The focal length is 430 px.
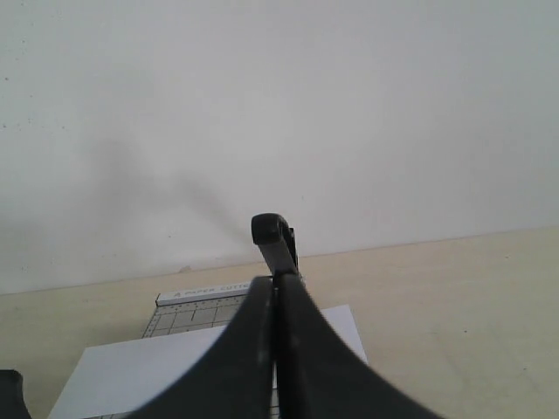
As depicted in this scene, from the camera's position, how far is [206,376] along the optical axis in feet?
0.230

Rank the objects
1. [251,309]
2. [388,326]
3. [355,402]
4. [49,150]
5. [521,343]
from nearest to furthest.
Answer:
[355,402], [251,309], [521,343], [388,326], [49,150]

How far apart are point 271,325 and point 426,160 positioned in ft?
1.910

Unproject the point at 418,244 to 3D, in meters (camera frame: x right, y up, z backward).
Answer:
(0.216, -0.083, -0.664)

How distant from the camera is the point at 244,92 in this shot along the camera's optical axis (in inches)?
23.88

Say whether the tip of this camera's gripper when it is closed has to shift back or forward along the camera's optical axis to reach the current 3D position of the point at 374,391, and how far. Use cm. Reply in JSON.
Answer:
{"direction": "back", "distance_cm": 5.4}

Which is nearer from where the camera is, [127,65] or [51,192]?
[127,65]

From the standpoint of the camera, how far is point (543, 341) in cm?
43.2

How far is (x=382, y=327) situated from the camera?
0.493 m

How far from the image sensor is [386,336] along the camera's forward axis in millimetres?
477

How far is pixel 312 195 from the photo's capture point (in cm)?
65.4

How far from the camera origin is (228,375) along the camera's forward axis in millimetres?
71

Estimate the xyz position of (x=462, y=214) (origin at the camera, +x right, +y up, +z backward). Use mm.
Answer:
(278, -35, -652)

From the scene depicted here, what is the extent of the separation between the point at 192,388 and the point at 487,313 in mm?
499

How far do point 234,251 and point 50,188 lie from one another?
0.302 meters

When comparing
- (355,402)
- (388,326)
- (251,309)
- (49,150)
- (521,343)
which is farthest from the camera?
(49,150)

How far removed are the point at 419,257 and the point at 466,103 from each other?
226 mm

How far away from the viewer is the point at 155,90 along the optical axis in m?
0.613

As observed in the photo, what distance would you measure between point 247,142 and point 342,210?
0.179 m

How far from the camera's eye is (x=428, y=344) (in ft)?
1.494

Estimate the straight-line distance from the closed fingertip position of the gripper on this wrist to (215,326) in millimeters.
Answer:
394

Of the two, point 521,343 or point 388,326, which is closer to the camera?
point 521,343

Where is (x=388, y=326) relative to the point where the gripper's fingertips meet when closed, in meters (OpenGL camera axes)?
(0.126, -0.122, -0.374)

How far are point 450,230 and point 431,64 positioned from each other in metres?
0.251

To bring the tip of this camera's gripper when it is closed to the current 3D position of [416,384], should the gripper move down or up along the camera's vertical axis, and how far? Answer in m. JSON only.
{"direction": "down", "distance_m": 0.150}

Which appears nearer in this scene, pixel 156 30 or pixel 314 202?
pixel 156 30

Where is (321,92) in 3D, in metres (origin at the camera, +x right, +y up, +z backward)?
(0.061, 0.138, -0.601)
